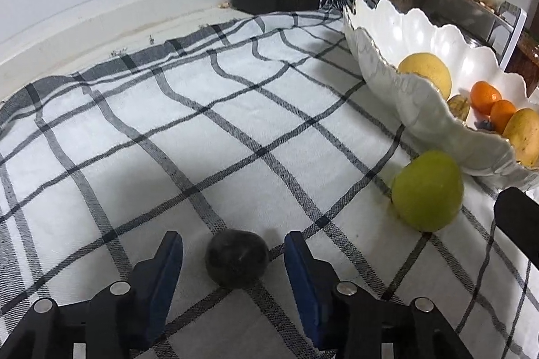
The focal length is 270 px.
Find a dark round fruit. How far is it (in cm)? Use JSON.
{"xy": [236, 255], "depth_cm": 10.9}
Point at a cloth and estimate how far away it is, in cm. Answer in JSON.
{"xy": [254, 125], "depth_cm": 19.5}
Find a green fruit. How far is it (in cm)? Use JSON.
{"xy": [427, 190], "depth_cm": 11.7}
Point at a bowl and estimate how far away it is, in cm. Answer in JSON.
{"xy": [381, 35], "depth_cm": 25.4}
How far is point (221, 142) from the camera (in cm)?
18.4
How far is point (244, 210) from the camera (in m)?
0.15
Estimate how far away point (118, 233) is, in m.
0.14
